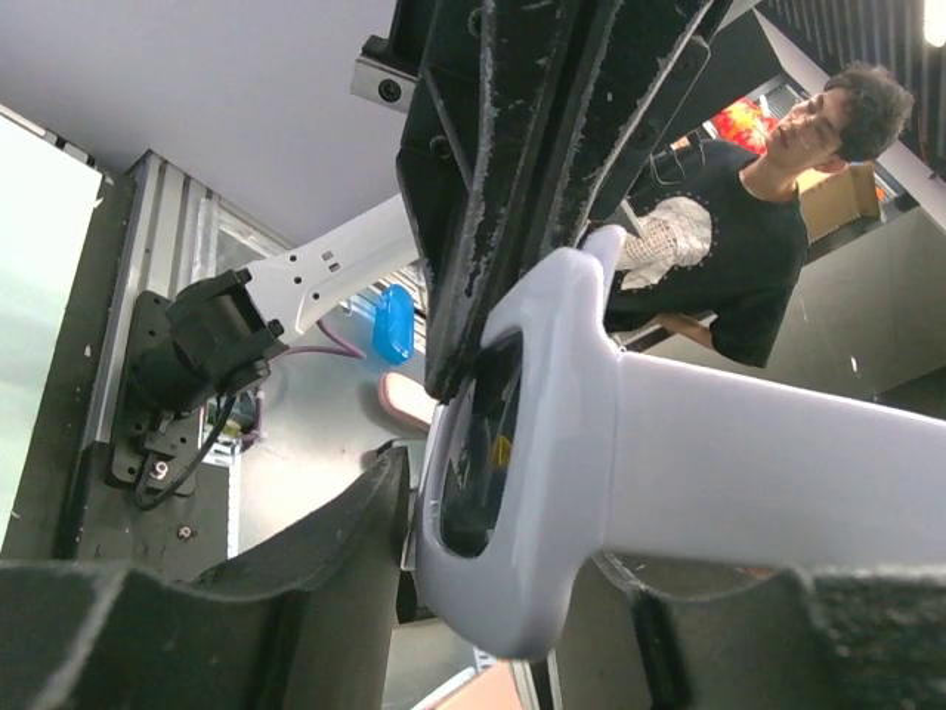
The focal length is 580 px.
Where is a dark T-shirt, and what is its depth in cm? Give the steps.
Pixel: (744, 280)
Edge pixels: (697, 314), (738, 146)
Apparent span = sqrt((738 - 697)**2 + (314 - 146)**2) = 173 px
True span ~ 42.6 cm
Distance from the camera = focal length * true span / apparent span = 580 * 42.6 / 173 = 142.8 cm
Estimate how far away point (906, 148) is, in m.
3.661
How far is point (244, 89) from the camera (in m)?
0.629
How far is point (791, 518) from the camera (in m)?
0.065
